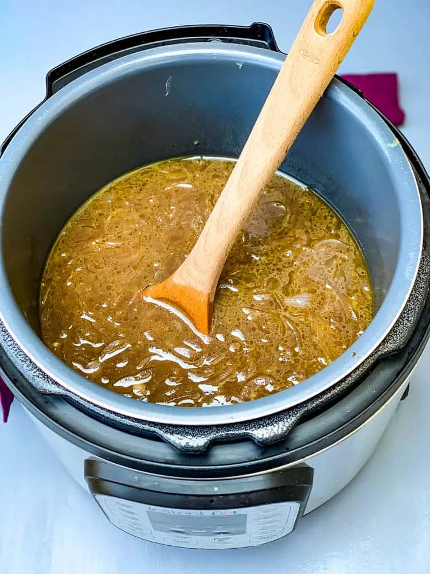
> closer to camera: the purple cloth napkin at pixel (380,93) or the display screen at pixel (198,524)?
The display screen
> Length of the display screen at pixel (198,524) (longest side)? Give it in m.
Around 0.060 metres
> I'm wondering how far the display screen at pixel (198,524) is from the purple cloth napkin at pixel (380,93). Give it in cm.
Around 44.5 centimetres
